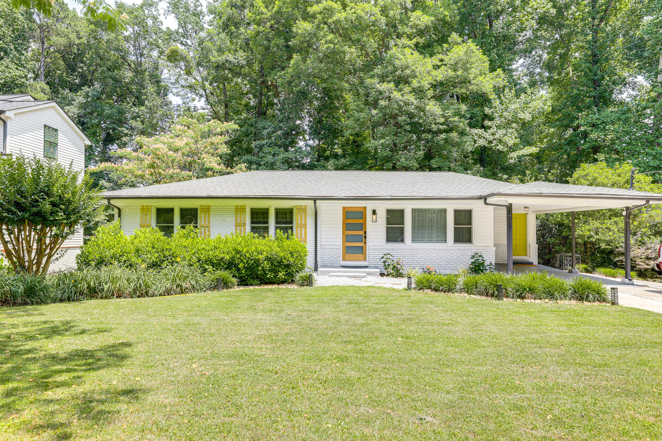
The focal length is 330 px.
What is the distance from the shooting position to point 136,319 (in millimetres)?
5898

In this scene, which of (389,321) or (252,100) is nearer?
(389,321)

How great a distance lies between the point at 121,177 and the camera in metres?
20.6

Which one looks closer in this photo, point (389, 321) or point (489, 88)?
point (389, 321)

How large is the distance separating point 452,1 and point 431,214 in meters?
18.2

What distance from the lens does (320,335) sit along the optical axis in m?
5.16

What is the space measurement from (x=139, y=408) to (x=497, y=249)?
13.6 meters

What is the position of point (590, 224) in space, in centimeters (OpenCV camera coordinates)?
(991, 16, 1277)

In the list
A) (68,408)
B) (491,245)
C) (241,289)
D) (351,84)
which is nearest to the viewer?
(68,408)

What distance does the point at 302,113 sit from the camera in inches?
898

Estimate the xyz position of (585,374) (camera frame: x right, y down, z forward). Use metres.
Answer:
(2.94, 1.78, 3.85)

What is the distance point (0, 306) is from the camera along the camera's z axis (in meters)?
6.87

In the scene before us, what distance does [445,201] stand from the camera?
11.4 meters

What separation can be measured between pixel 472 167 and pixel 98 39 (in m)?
29.7

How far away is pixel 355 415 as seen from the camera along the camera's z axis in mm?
2982

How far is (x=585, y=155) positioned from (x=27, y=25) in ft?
131

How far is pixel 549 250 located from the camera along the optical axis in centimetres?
1495

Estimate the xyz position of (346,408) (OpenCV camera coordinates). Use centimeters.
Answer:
(15, 173, 309)

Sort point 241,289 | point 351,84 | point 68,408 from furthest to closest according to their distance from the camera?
point 351,84 → point 241,289 → point 68,408

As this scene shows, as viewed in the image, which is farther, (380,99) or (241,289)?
(380,99)

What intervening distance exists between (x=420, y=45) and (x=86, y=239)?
77.4ft

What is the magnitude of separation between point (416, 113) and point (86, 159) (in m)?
23.9

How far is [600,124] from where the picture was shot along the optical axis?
18.9 meters
